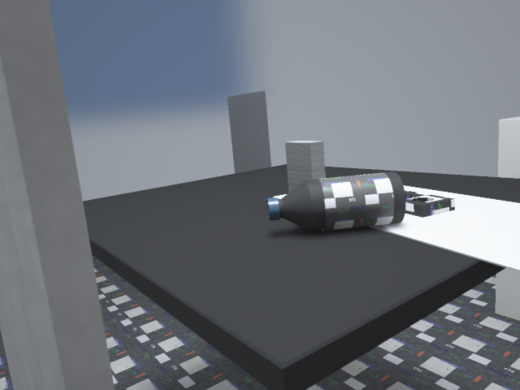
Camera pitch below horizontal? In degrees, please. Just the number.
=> 11
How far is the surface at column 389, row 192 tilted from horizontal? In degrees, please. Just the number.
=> 66
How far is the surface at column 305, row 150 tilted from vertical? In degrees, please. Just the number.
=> 0
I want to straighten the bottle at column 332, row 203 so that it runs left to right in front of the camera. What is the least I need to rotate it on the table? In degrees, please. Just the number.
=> 3
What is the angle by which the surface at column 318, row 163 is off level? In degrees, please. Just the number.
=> 90
